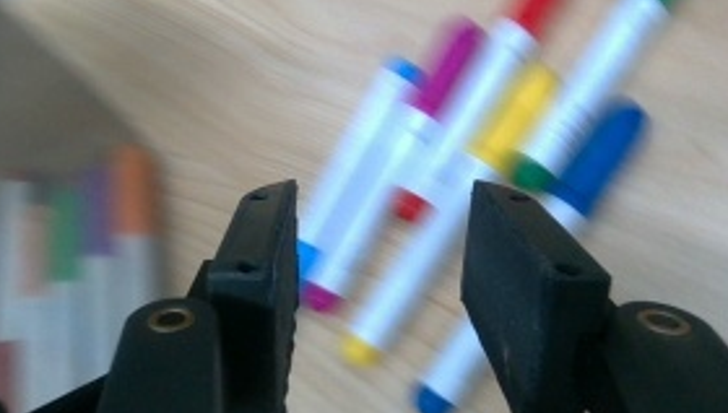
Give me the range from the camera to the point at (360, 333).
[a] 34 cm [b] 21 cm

b

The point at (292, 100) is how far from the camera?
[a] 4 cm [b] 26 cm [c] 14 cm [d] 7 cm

b

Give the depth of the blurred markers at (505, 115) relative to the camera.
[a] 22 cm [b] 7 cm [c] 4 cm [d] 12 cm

a

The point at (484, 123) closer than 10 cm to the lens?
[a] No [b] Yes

a

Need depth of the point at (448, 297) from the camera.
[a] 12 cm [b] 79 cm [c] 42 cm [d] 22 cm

d

